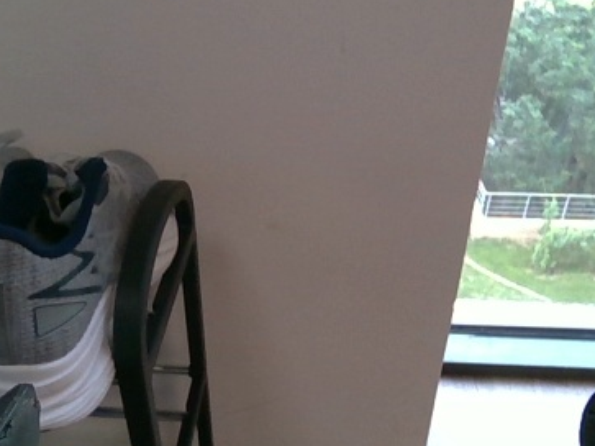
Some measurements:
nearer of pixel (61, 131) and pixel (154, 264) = pixel (154, 264)
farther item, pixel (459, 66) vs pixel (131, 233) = pixel (459, 66)
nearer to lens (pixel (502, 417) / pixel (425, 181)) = pixel (425, 181)
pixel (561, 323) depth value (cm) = 120.7
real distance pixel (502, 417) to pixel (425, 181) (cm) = 71.4
